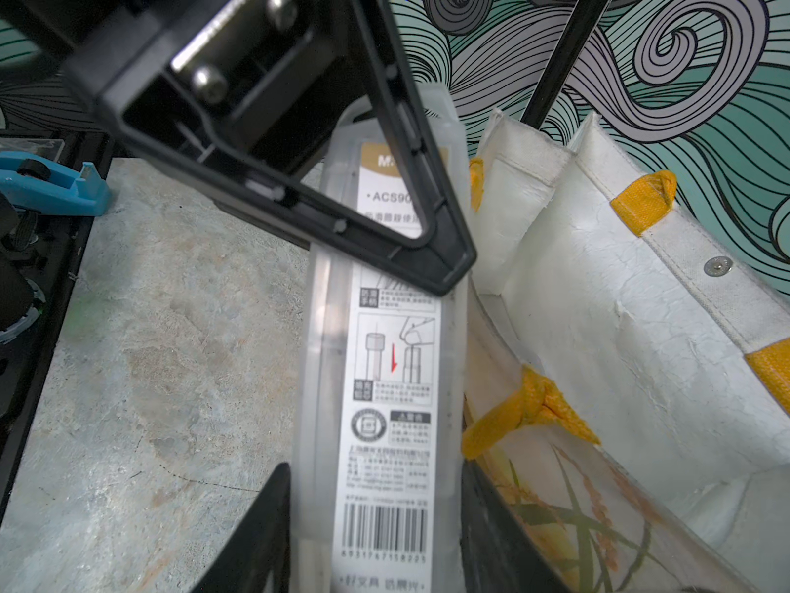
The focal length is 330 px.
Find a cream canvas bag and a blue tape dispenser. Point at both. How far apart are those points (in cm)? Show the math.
Cream canvas bag: pixel (607, 317), depth: about 26.5 cm
Blue tape dispenser: pixel (47, 184), depth: about 36.4 cm
Difference across the image: about 55.8 cm
Depth difference = 36.4 - 26.5 = 9.9 cm
Distance = sqrt(difference across the image^2 + depth difference^2) = sqrt(55.8^2 + 9.9^2) = 56.7 cm
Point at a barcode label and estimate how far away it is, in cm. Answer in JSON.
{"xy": [380, 384], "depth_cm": 7.8}
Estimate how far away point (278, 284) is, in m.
0.403
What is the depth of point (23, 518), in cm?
23.4
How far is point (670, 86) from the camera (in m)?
0.467
